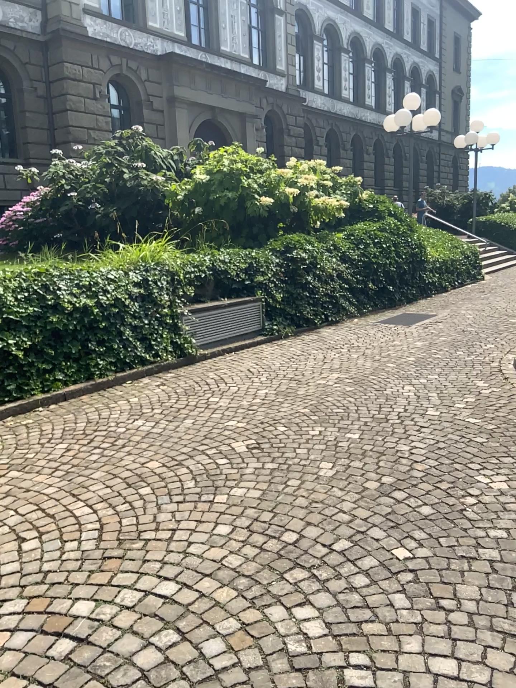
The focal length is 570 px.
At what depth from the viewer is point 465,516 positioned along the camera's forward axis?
9.79 feet

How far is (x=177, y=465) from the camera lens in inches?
151

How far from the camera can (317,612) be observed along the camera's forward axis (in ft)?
7.54

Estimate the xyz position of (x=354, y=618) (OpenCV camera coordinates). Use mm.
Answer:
(387, 1113, 2258)

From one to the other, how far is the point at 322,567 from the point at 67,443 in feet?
8.20

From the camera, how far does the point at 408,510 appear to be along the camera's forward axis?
10.1 ft

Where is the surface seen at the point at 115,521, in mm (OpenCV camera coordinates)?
(-754, 987, 3049)

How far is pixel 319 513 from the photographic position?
309 cm

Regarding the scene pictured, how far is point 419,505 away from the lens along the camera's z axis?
10.2 feet

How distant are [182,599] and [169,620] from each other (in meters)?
0.13

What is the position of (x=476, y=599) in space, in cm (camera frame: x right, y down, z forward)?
(90, 108, 234)

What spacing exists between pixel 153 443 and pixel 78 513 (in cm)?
120

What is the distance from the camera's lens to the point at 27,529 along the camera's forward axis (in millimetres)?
2975

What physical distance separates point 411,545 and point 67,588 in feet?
5.20

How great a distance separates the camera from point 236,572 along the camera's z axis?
2578 mm

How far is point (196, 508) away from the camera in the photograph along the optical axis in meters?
3.19
